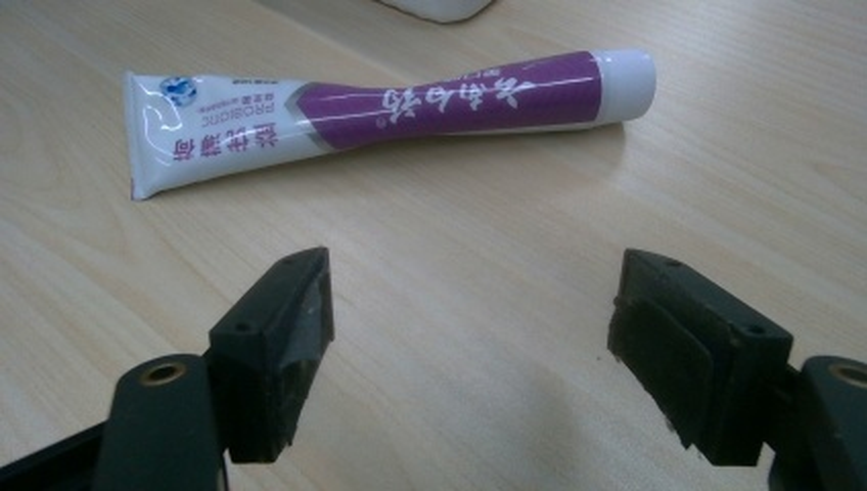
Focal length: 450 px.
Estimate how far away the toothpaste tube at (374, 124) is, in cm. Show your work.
Real size: about 19.2 cm
Endpoints: (129, 137), (646, 111)
Apparent size = sqrt((646 - 129)^2 + (137 - 111)^2) = 518 px
Depth = focal length * real size / apparent size = 450 * 19.2 / 518 = 16.7 cm
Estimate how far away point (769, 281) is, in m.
0.151
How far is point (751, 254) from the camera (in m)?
0.156
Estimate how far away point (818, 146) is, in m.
0.185
